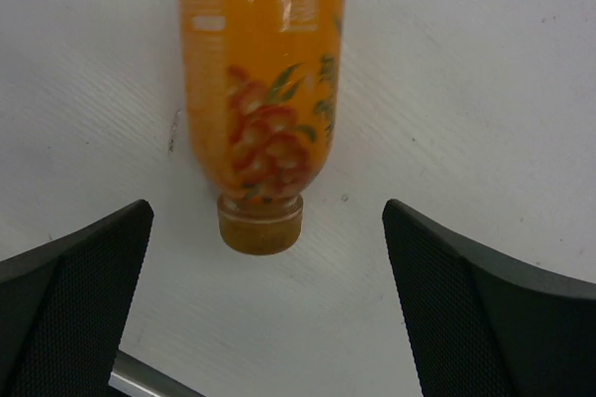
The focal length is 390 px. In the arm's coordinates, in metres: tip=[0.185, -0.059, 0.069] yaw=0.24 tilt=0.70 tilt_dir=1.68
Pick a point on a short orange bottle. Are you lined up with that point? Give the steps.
Short orange bottle: pixel (257, 103)
Going straight down, the gripper lands at: (259, 219)
Gap right in the picture ≈ -0.002 m
Gap up in the picture ≈ 0.048 m
Picture right, in the arm's axes = (cos(yaw), sin(yaw)) = (cos(0.24), sin(0.24)) = (0.971, 0.238)
Picture up, in the arm's axes = (-sin(yaw), cos(yaw)) = (-0.238, 0.971)
Move = gap right · picture right + gap up · picture up = -0.002 · (0.971, 0.238) + 0.048 · (-0.238, 0.971) = (-0.013, 0.046) m
Target = tip + move = (0.185, -0.059) + (-0.013, 0.046) = (0.172, -0.013) m
Distance to move = √((-0.013)² + 0.046²) = 0.048 m
Lined up (within 0.02 m)? 0.048 ≥ 0.02, so no
